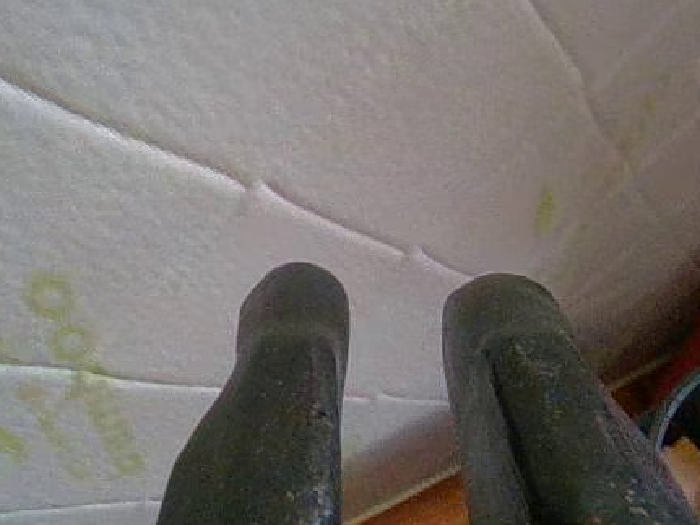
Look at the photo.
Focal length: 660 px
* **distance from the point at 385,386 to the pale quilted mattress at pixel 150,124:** 0.269 m
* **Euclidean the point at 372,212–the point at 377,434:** 0.284 m
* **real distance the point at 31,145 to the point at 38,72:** 0.020 m
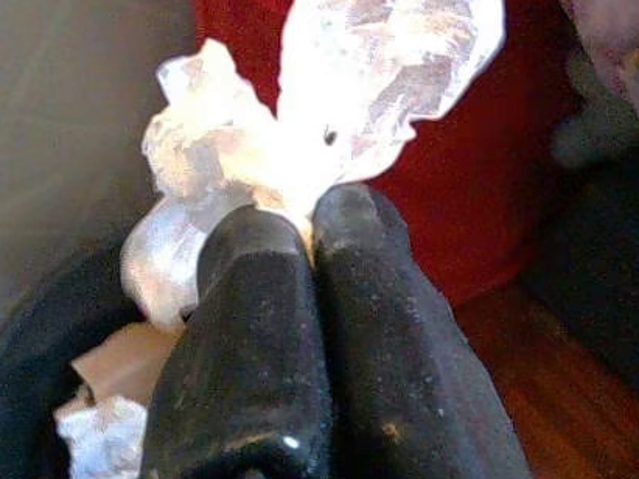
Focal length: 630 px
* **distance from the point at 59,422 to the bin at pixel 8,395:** 0.047 m
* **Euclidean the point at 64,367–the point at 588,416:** 0.577 m
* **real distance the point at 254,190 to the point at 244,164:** 0.005 m
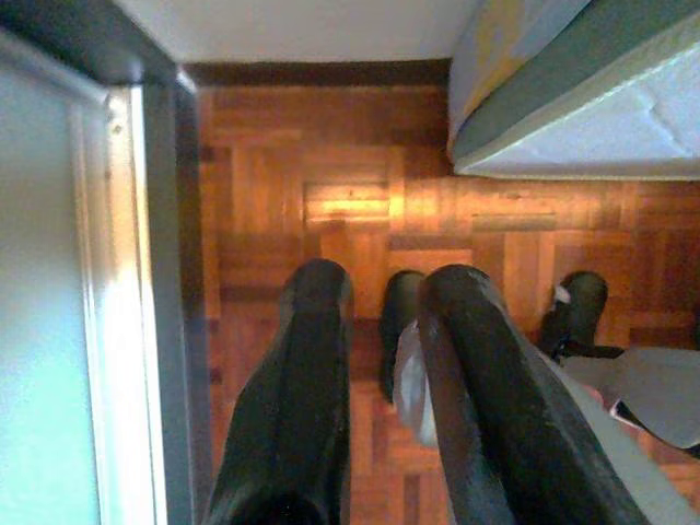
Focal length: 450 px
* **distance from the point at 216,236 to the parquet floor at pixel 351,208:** 0.205 m
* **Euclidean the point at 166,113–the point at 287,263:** 0.256 m
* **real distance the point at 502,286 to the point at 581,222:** 0.151 m
